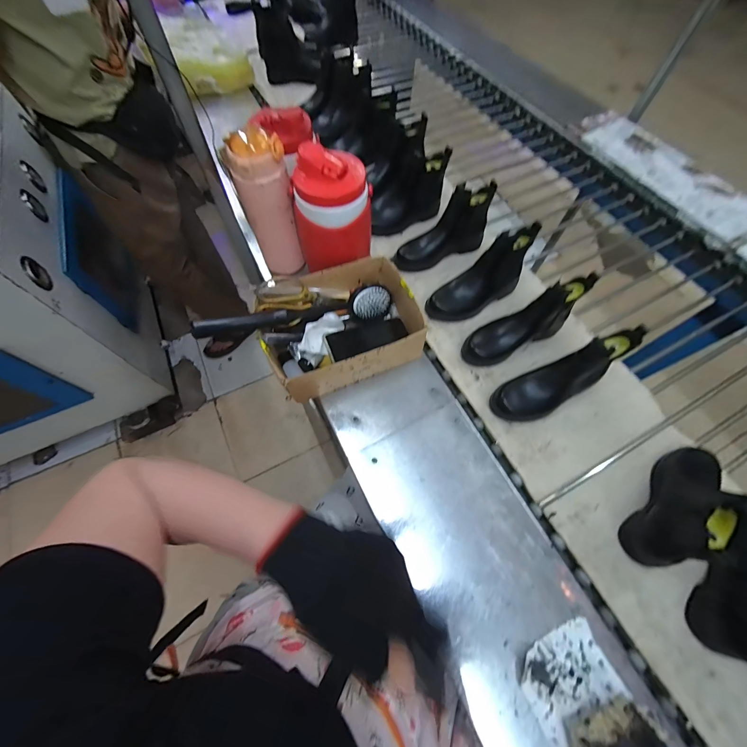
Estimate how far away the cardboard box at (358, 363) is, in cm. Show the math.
Edge pixels: (263, 353), (413, 295)
Real span ≈ 31.2 cm
Apparent span = √((413 − 263)² + (353 − 295)²) = 161 px
Focal length ≈ 310 px
Depth = focal length × real span / apparent span = 310 × 31.2 / 161 = 60.1 cm
